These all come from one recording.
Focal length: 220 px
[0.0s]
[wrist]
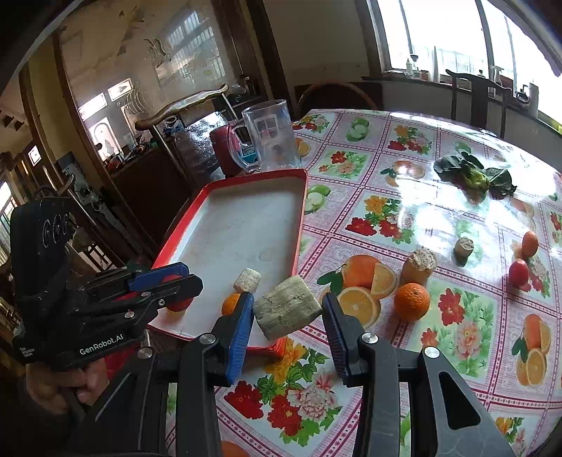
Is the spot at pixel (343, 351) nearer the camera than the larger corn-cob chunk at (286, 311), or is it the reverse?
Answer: The spot at pixel (343, 351).
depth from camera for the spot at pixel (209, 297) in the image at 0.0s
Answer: 248 millimetres.
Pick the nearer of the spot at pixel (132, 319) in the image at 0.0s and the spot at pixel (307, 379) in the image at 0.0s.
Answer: The spot at pixel (132, 319) in the image at 0.0s.
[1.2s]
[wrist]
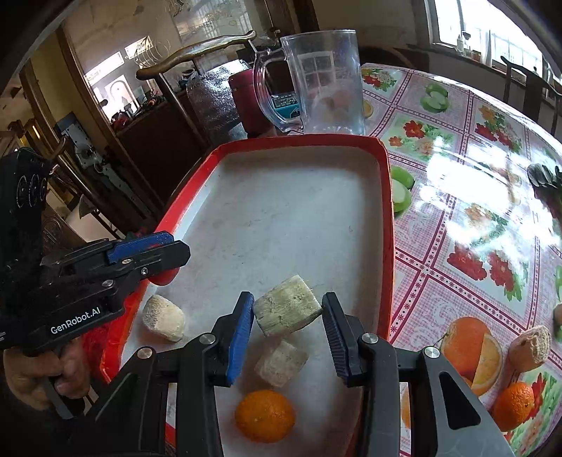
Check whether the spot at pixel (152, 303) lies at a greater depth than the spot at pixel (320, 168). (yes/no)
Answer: No.
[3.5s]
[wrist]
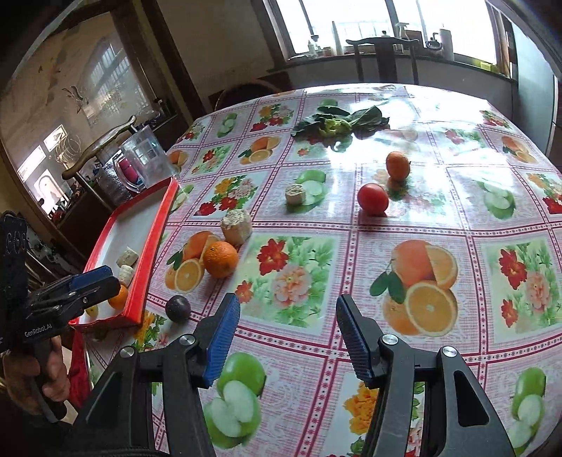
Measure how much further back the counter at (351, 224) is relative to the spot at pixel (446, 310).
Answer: 83 millimetres.
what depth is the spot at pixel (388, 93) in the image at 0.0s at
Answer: 1171 millimetres.
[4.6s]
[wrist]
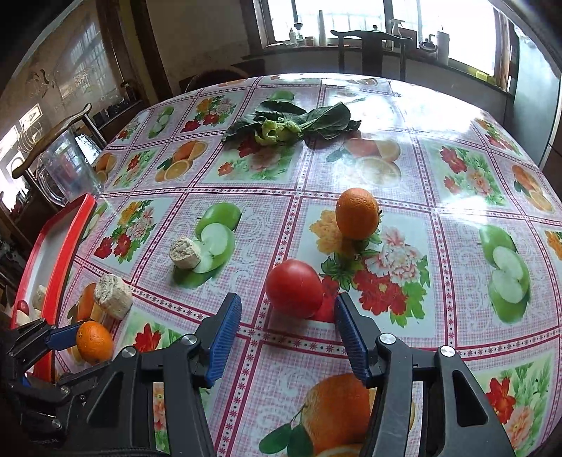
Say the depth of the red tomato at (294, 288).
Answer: 110 millimetres.
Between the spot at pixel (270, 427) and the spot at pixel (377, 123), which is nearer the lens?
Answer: The spot at pixel (270, 427).
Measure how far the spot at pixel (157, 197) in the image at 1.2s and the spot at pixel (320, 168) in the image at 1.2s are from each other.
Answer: 1095 millimetres.
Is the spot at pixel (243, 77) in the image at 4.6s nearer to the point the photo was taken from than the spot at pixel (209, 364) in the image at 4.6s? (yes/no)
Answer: No.
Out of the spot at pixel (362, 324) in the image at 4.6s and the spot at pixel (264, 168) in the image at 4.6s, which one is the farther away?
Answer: The spot at pixel (264, 168) in the image at 4.6s.
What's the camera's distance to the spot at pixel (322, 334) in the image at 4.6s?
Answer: 117 millimetres.
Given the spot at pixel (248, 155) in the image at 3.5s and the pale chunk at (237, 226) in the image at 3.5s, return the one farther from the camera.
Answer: The spot at pixel (248, 155) in the image at 3.5s.
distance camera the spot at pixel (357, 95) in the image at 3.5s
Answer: 377 millimetres.
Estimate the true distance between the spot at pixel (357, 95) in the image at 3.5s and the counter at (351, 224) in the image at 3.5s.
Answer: 356 millimetres.
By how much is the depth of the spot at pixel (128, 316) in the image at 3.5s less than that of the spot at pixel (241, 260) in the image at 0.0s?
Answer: 99 millimetres.
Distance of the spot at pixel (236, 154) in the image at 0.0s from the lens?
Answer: 374 millimetres.
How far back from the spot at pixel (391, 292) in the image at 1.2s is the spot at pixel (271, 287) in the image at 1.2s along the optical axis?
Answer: 51 millimetres.
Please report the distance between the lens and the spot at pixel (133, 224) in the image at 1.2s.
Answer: 958 millimetres.
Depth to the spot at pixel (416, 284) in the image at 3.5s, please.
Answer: 153 millimetres.
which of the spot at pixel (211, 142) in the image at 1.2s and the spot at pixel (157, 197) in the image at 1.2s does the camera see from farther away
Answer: The spot at pixel (157, 197) in the image at 1.2s.
